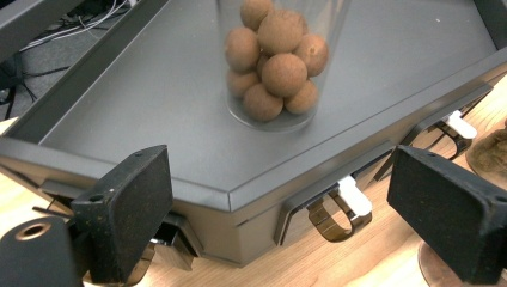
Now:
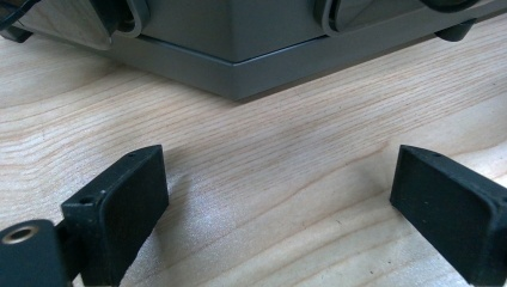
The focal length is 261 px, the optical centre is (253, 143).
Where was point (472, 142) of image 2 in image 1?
[357, 272]
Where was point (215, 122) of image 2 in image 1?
[231, 277]
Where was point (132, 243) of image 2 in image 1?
on the gripper
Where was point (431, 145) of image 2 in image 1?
[338, 276]
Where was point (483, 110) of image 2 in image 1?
[363, 250]
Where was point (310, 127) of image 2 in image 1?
[279, 274]
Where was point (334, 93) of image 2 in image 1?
[289, 250]
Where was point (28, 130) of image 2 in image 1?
out of view
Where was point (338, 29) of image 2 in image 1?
[284, 244]
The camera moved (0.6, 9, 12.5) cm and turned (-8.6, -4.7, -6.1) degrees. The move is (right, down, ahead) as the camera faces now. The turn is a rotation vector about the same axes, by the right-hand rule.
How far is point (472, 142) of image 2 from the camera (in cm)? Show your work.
In image 1: (357, 272)
Lens distortion: small
Without the rotation = (357, 272) rotated by (8.6, 4.7, 6.1) degrees = (363, 241)
Shift in x = 363 - 472 = -109 px
Pixels from centre = 363 - 253 = 110 px
Depth = (focal length * move right - pixels from centre * move ahead) / shift = (261 * 0.6 - 110 * 12.5) / (-109) = (156.6 - 1375) / (-109) = -1218.4 / (-109) = 11.2 cm
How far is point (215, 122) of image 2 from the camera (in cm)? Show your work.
In image 1: (231, 277)
Lens distortion: small
Without the rotation = (231, 277) rotated by (8.6, 4.7, 6.1) degrees = (242, 228)
Shift in y = 228 - 122 = 106 px
Pixels from centre = 228 - 143 = 85 px
Depth = (focal length * move down - pixels from centre * move ahead) / shift = (261 * 9 - 85 * 12.5) / 106 = (2349 - 1062.5) / 106 = 1286.5 / 106 = 12.1 cm
